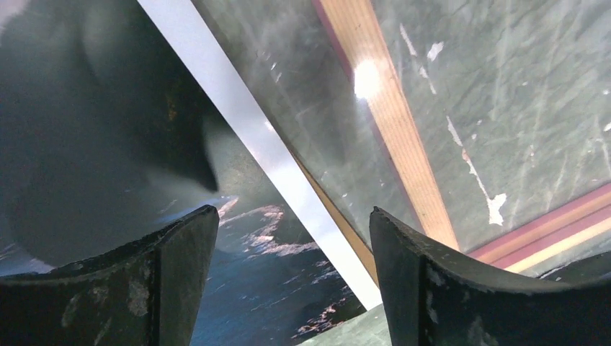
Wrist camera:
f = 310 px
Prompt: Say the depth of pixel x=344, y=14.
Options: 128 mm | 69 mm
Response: 128 mm

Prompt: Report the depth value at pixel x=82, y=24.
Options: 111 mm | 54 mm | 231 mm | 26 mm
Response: 111 mm

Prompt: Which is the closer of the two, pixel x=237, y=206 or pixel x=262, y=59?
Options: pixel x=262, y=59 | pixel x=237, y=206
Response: pixel x=262, y=59

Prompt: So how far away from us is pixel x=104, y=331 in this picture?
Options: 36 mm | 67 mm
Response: 67 mm

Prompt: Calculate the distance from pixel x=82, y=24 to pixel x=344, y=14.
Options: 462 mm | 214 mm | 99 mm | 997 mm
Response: 99 mm

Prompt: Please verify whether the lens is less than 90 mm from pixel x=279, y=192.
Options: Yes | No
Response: No

